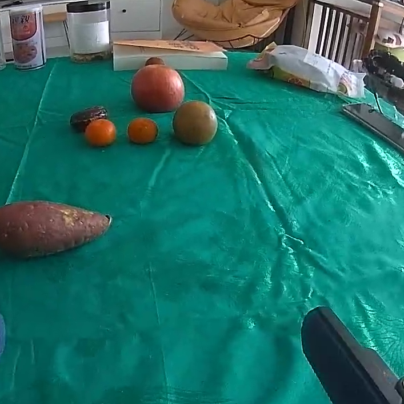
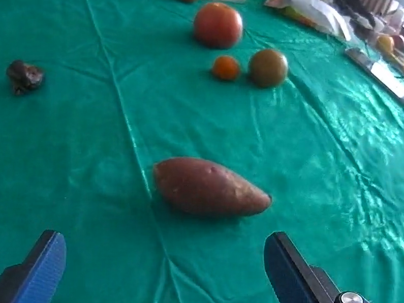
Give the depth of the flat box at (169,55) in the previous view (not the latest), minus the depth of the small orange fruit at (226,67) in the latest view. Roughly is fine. 0.23 metres.
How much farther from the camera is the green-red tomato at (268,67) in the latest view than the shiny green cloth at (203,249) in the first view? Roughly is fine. 0.09 metres.
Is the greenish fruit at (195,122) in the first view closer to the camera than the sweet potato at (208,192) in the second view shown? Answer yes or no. No.
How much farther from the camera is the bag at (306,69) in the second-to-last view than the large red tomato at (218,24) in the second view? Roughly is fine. 0.15 metres.
